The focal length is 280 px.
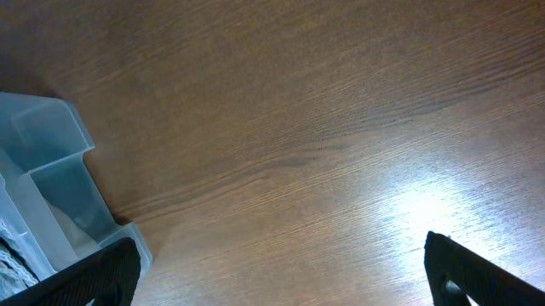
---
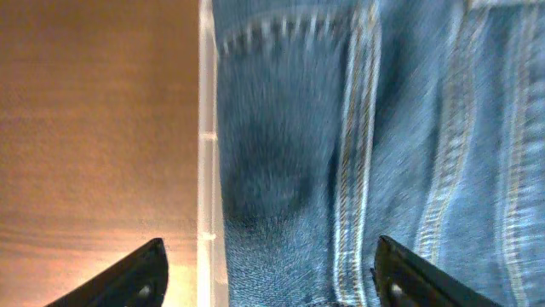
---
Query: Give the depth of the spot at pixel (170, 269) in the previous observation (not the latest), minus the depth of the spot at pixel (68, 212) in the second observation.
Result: 2.6 in
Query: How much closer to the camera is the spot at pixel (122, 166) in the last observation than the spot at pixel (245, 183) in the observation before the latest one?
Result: 1.7 in
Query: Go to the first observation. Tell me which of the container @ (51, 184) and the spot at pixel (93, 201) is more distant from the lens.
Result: the spot at pixel (93, 201)
